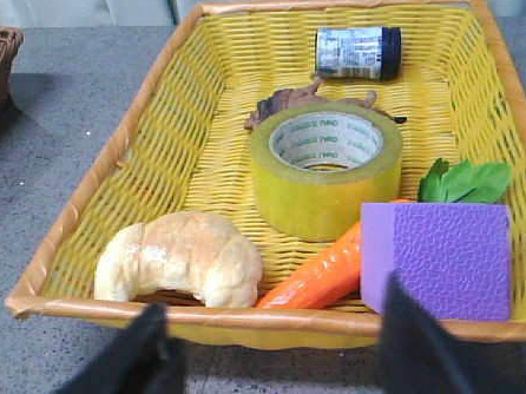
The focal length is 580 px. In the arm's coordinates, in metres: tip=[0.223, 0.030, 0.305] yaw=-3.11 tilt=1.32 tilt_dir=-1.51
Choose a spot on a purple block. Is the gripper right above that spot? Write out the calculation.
Purple block: at (447, 249)
Going straight down, the gripper lands: below the picture
Gap right in the picture ≈ 0.074 m
Gap up in the picture ≈ 0.142 m
Picture right, in the arm's axes = (cos(yaw), sin(yaw)) = (cos(-3.11), sin(-3.11)) = (-1.000, -0.032)
Picture up, in the arm's axes = (-sin(yaw), cos(yaw)) = (0.032, -1.000)
Move = gap right × picture right + gap up × picture up = 0.074 × (-1.000, -0.032) + 0.142 × (0.032, -1.000) = (-0.069, -0.144) m
Target = tip + move = (0.223, 0.030) + (-0.069, -0.144) = (0.154, -0.114) m
Distance to move = √((-0.069)² + (-0.144)²) = 0.160 m
Lined up (within 0.02 m)? 0.160 ≥ 0.02, so no
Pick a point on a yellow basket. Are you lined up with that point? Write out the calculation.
Yellow basket: at (177, 155)
Going straight down, the gripper lands: below the picture
Gap right in the picture ≈ -0.097 m
Gap up in the picture ≈ 0.329 m
Picture right, in the arm's axes = (cos(yaw), sin(yaw)) = (cos(-3.11), sin(-3.11)) = (-1.000, -0.032)
Picture up, in the arm's axes = (-sin(yaw), cos(yaw)) = (0.032, -1.000)
Move = gap right × picture right + gap up × picture up = -0.097 × (-1.000, -0.032) + 0.329 × (0.032, -1.000) = (0.108, -0.326) m
Target = tip + move = (0.223, 0.030) + (0.108, -0.326) = (0.331, -0.296) m
Distance to move = √(0.108² + (-0.326)²) = 0.343 m
Lined up (within 0.02 m)? 0.343 ≥ 0.02, so no
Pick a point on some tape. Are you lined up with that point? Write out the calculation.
Tape: at (326, 159)
Going straight down, the gripper lands: below the picture
Gap right in the picture ≈ 0.024 m
Gap up in the picture ≈ 0.320 m
Picture right, in the arm's axes = (cos(yaw), sin(yaw)) = (cos(-3.11), sin(-3.11)) = (-1.000, -0.032)
Picture up, in the arm's axes = (-sin(yaw), cos(yaw)) = (0.032, -1.000)
Move = gap right × picture right + gap up × picture up = 0.024 × (-1.000, -0.032) + 0.320 × (0.032, -1.000) = (-0.014, -0.321) m
Target = tip + move = (0.223, 0.030) + (-0.014, -0.321) = (0.209, -0.291) m
Distance to move = √((-0.014)² + (-0.321)²) = 0.321 m
Lined up (within 0.02 m)? 0.321 ≥ 0.02, so no
